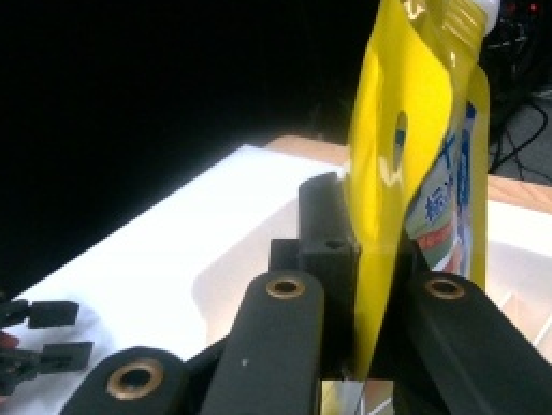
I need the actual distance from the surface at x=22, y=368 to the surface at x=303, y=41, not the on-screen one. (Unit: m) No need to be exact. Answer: ~1.24 m
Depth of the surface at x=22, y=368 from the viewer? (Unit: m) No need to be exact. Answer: ~0.36 m
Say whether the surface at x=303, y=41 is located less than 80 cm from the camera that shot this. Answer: no
